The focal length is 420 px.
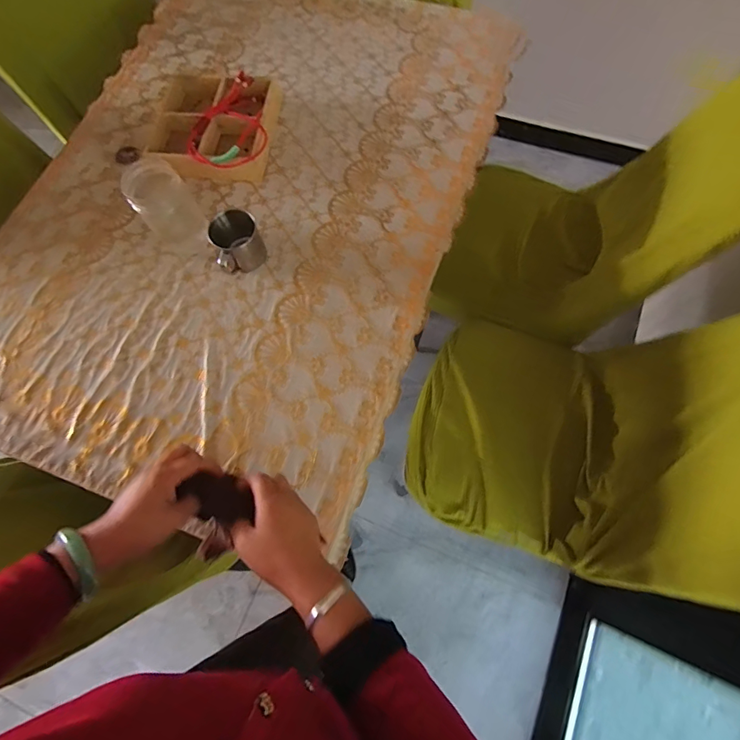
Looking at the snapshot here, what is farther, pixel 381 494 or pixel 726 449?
pixel 381 494

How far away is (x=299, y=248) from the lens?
71.1cm

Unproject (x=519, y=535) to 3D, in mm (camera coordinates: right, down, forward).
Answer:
(291, 322, 824)

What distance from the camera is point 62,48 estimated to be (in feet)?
3.748

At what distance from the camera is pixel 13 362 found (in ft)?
2.218

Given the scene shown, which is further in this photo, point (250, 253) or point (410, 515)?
point (410, 515)

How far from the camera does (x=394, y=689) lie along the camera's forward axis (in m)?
0.319

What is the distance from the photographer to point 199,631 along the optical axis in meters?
1.198

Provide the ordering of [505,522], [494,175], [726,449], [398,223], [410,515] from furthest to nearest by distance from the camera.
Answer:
[410,515], [494,175], [505,522], [398,223], [726,449]

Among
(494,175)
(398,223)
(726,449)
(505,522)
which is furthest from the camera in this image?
(494,175)

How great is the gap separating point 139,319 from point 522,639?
1.269m

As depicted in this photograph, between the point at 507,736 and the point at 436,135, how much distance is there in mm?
1449

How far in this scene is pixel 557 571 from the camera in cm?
124.8

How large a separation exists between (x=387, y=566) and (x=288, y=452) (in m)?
0.820

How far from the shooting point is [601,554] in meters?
0.703

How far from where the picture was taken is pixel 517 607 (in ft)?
3.993

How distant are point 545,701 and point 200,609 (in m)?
0.974

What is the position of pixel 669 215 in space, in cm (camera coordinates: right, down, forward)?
(50.8, -26.1, 71.8)

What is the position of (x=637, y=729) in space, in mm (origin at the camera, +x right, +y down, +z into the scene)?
(528, 709, 835)

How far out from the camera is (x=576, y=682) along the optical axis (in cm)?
106.1

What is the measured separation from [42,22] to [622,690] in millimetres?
2105

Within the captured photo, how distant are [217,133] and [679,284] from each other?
1206 mm

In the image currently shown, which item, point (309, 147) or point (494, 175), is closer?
point (309, 147)
